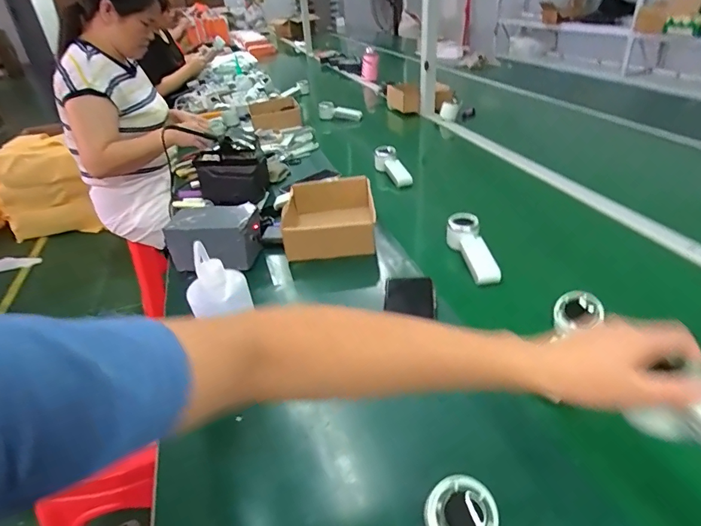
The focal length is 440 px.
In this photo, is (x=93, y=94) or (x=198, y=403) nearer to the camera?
(x=198, y=403)

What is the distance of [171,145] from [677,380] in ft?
4.388

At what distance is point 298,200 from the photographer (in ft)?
3.200

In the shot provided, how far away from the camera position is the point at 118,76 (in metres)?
1.283

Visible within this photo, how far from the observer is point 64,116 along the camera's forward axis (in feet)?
4.428

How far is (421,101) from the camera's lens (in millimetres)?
1512

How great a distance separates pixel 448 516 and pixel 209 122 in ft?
5.260

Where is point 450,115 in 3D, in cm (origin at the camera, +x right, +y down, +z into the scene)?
(34.7, -51.0, 150.9)

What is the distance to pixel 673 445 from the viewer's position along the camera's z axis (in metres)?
0.777

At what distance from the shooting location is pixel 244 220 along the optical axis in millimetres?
787

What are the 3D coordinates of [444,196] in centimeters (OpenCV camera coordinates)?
(37.6, -26.4, 174.2)

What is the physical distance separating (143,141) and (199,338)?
1.096 m

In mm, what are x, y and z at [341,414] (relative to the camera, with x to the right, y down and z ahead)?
(-11, 179, 515)

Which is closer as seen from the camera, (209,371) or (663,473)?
(209,371)

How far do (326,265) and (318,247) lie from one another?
0.123ft

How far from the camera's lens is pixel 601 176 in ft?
7.655

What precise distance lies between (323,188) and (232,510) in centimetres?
65.9

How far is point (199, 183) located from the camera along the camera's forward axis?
3.702ft

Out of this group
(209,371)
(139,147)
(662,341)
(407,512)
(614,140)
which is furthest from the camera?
(614,140)

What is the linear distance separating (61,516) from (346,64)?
2.322 m

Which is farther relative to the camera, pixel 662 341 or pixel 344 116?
pixel 344 116

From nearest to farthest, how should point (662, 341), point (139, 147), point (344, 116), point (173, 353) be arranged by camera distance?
point (173, 353) < point (662, 341) < point (139, 147) < point (344, 116)

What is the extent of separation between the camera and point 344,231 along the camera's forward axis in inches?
31.34
